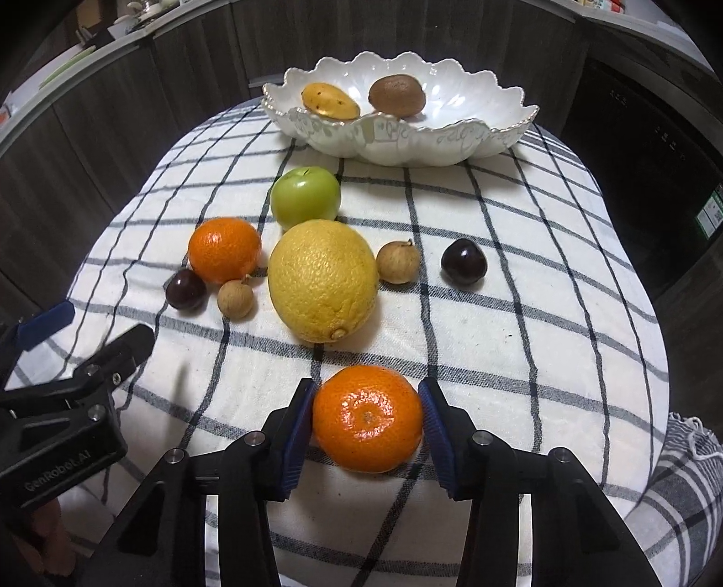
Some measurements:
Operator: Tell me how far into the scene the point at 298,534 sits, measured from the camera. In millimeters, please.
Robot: 95
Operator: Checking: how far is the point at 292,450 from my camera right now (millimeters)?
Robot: 70
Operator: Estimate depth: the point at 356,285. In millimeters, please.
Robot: 119
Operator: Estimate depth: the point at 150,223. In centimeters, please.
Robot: 22.1
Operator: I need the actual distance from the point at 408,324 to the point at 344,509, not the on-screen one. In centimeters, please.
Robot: 10.4
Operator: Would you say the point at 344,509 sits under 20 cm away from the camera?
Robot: Yep
